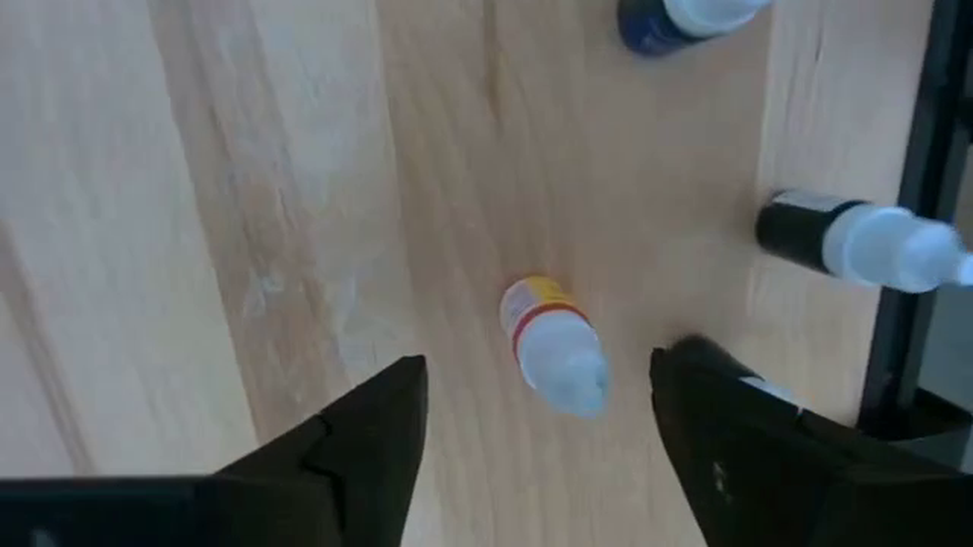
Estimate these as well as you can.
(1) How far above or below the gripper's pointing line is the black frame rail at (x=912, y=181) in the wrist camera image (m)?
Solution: 0.034 m up.
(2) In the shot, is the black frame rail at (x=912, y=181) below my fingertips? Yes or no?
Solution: No.
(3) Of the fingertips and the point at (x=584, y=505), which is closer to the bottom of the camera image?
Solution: The point at (x=584, y=505).
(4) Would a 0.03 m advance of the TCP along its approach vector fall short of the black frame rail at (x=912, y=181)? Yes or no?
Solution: Yes.
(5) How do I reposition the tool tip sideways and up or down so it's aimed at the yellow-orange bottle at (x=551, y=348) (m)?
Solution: 0.002 m right and 0.010 m up.
